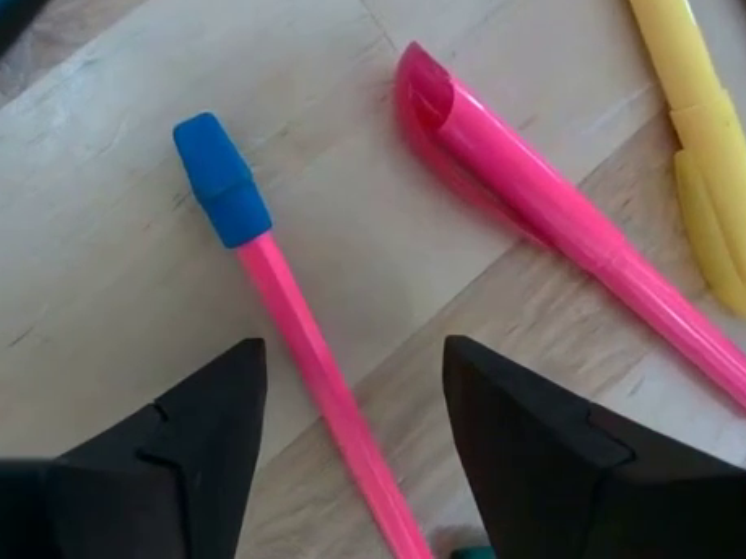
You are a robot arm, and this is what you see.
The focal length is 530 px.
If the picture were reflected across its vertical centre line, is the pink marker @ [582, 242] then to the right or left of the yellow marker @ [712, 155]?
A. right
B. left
A.
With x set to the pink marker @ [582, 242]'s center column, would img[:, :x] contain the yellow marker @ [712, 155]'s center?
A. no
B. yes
A.
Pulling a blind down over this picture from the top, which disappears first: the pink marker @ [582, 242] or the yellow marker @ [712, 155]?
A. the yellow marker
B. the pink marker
A.
